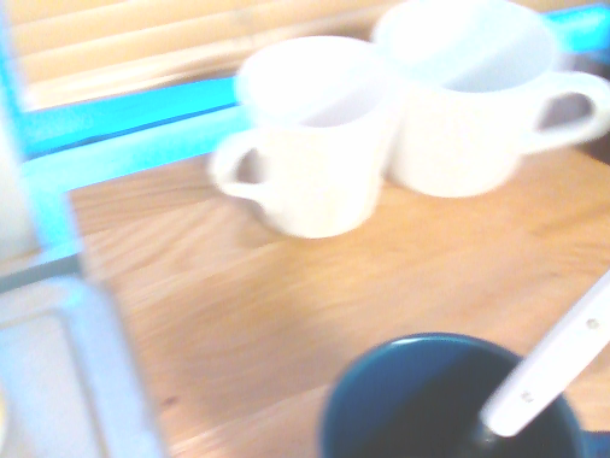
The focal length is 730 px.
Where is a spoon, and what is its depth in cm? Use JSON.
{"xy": [574, 350], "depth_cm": 22.2}
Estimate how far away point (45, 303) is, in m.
0.384
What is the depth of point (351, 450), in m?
0.276
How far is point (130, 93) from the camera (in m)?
0.494
